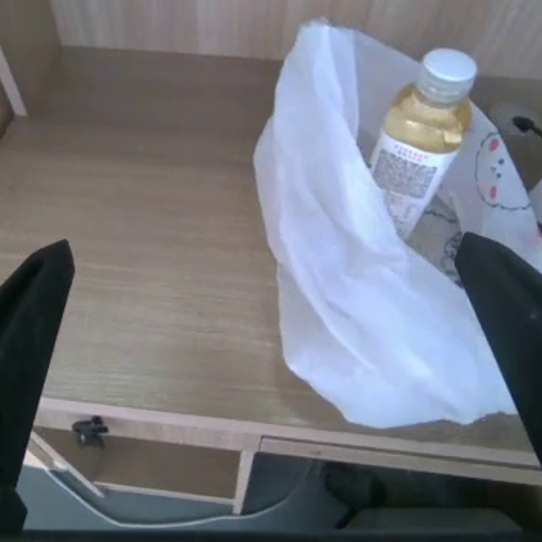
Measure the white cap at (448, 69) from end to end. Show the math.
Real span ≈ 3.8 cm
Endpoints: (440, 101), (454, 49)
Span in pixels = sqrt((454 - 440)^2 + (101 - 49)^2) = 54 px
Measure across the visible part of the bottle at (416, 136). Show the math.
Real span ≈ 5.9 cm
Endpoints: (385, 119), (453, 157)
Span in pixels = sqrt((453 - 385)^2 + (157 - 119)^2) = 78 px
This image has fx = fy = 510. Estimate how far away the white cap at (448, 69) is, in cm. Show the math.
Distance from the camera = focal length * real span / span in pixels = 510 * 3.8 / 54 = 35.9 cm
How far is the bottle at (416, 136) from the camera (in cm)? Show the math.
Distance from the camera = focal length * real span / span in pixels = 510 * 5.9 / 78 = 38.6 cm
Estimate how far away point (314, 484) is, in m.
1.035
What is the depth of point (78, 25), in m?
0.638
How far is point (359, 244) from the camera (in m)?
0.370
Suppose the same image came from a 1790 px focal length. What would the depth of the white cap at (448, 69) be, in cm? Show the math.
Distance from the camera = focal length * real span / span in pixels = 1790 * 3.8 / 54 = 126.0 cm
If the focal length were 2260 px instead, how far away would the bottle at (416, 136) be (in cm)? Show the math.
Distance from the camera = focal length * real span / span in pixels = 2260 * 5.9 / 78 = 170.9 cm
